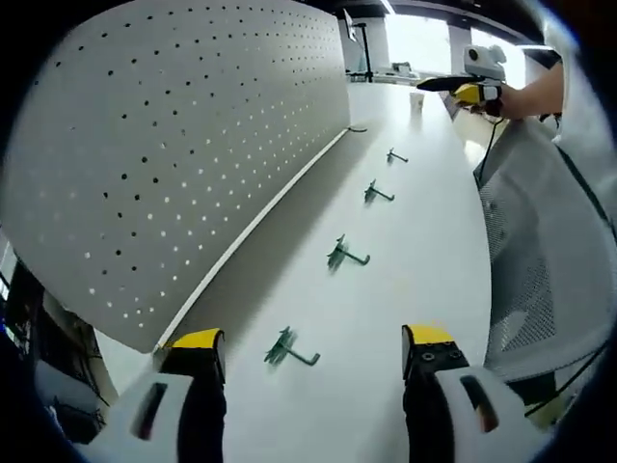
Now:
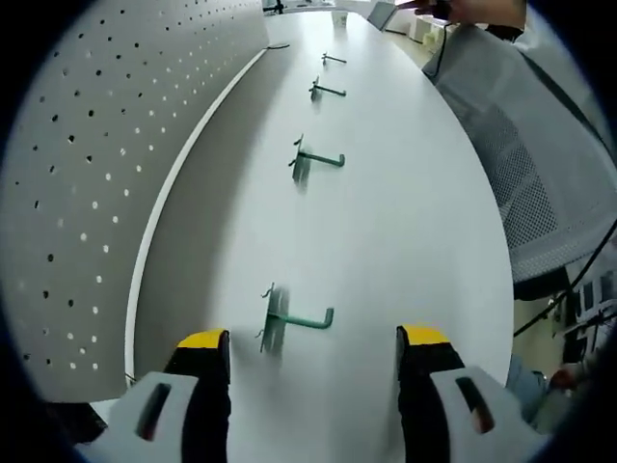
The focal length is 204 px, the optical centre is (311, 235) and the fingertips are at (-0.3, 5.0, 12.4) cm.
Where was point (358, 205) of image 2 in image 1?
[365, 296]
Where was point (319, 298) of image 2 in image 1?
[315, 346]
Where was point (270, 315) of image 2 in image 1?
[279, 344]
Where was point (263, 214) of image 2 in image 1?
[300, 283]
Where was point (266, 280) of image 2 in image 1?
[286, 323]
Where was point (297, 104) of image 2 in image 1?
[352, 203]
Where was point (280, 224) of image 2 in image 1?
[308, 293]
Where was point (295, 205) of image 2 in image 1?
[322, 284]
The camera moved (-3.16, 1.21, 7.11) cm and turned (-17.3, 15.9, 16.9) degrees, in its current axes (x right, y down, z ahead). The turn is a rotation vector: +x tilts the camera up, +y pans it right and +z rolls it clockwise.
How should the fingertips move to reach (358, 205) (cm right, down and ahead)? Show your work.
Same point in image 1: (365, 296)
Lens distortion: too large to triangulate
Depth ≈ 15.5 cm
Right of the camera = (x − centre x) × depth ÷ focal length = (358 − 311) × 15.5 ÷ 204 = 3.6 cm
Down from the camera = (y − centre y) × depth ÷ focal length = (205 − 235) × 15.5 ÷ 204 = -2.3 cm
From the fingertips = (right, down, depth) − fingertips = (3.6, -2.3, 15.5) − (-0.3, 5.0, 12.4) = (3.9, -7.3, 3.1) cm
Between the fingers? no
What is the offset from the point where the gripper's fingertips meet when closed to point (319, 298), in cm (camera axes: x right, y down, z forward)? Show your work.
Same point in image 1: (315, 346)
Lens distortion: too large to triangulate
Depth ≈ 13.1 cm
Right of the camera ≈ 0.6 cm
Down from the camera ≈ 4.2 cm
From the fingertips = (right, down, depth) − fingertips = (0.6, 4.2, 13.1) − (-0.3, 5.0, 12.4) = (0.9, -0.8, 0.7) cm
Between the fingers? maybe
